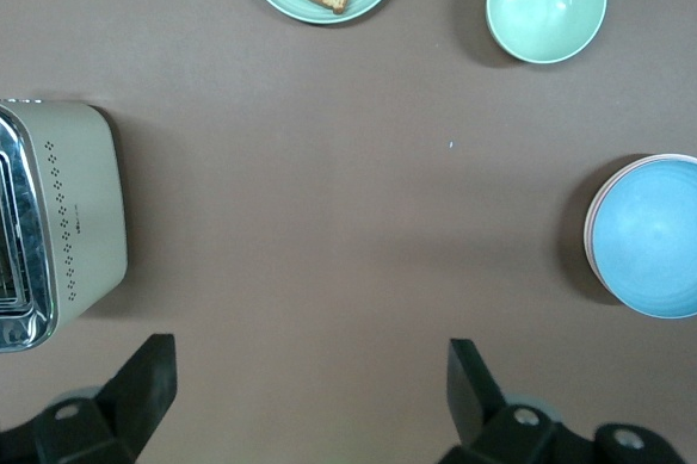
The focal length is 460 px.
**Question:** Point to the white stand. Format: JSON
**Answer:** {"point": null}

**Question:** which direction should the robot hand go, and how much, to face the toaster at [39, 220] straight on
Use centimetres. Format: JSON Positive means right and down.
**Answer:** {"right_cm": -27.8, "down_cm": -0.8}

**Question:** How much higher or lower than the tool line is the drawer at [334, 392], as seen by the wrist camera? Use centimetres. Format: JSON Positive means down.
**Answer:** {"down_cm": null}

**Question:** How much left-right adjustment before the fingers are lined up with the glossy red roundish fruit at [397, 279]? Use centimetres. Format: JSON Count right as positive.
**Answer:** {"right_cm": null}

